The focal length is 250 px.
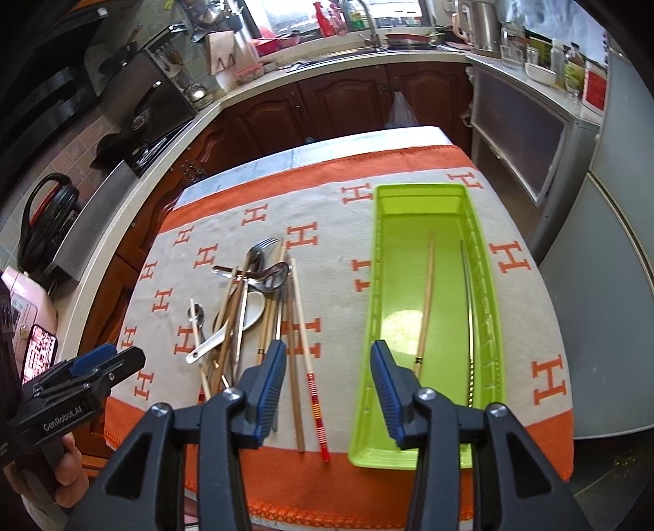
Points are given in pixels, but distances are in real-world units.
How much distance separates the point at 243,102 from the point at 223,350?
1063mm

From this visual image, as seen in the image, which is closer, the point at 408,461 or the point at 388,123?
the point at 408,461

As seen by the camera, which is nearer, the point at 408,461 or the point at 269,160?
the point at 408,461

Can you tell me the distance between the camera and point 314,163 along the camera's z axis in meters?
0.446

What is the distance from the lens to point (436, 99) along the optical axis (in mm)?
787

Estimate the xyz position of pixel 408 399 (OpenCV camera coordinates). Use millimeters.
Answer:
(27, 40, 75)

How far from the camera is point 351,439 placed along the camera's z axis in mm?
157

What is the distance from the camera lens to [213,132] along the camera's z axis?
0.816 meters

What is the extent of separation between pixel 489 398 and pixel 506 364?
0.049 meters

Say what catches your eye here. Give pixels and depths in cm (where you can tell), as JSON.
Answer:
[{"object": "wooden chopstick", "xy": [425, 302], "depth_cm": 24.7}, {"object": "green tray", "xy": [364, 368]}, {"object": "metal chopstick", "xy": [470, 323], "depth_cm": 21.9}]

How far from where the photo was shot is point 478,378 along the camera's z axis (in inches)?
7.53

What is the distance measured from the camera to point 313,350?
0.836 ft

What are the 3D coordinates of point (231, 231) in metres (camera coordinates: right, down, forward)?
(-0.164, -0.086, 0.400)

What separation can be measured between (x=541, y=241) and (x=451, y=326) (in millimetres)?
675

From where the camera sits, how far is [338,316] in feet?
0.878

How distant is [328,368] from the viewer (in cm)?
24.0

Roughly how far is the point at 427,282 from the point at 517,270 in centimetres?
11.9
